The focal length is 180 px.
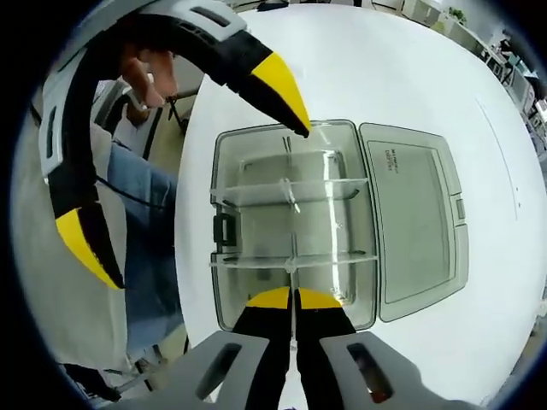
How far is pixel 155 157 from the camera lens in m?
1.091

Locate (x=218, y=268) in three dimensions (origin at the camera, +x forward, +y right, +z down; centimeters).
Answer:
(12.1, -5.1, 4.5)

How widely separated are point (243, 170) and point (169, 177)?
286mm

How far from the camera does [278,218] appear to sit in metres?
0.167

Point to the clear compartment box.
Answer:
(295, 226)

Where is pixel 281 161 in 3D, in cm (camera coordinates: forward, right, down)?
(17.8, -0.6, -4.7)

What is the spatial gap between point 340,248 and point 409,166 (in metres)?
0.107

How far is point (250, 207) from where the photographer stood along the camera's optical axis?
0.564 ft

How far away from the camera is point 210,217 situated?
0.176m

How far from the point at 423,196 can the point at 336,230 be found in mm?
101

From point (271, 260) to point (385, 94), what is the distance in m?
0.250

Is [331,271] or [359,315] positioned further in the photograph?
[331,271]

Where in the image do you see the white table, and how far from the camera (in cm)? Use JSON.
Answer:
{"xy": [343, 61], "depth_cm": 20.3}

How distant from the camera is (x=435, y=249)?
0.135 metres

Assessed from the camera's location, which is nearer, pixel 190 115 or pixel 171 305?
pixel 171 305

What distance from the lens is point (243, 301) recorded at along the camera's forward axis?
0.153 meters

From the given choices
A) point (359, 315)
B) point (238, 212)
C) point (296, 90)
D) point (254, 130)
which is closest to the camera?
point (296, 90)

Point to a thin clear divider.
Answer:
[293,257]

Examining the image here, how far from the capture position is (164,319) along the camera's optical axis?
0.225m

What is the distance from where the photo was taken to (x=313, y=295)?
9.5 centimetres
